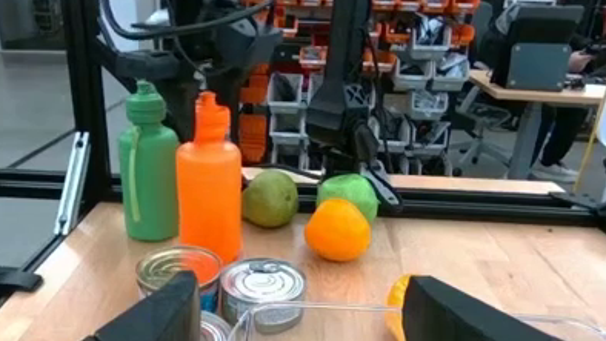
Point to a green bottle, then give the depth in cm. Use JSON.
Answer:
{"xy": [151, 160], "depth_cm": 56.9}

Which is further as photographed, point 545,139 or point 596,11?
point 596,11

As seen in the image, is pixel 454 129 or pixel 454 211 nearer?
pixel 454 211

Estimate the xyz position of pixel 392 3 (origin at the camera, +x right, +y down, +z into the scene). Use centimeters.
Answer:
(35.8, -67.5, 213.6)

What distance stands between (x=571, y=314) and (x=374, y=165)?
32.7cm

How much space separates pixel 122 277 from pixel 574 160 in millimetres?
2725

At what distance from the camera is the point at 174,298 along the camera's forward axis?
0.09 meters

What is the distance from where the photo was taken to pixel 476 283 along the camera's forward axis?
567mm

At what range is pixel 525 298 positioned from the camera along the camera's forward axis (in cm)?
54.4

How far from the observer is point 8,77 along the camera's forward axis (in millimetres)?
4990

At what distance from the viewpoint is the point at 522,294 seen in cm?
55.3

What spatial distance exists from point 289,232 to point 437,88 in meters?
1.74

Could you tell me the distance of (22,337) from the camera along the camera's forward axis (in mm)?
419

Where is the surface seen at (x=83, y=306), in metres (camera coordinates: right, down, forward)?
(-0.220, 0.136, 0.471)

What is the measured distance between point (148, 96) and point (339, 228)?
266 millimetres

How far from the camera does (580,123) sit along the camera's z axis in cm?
247.1

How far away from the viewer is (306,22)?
7.504 ft

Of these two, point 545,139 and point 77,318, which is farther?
point 545,139
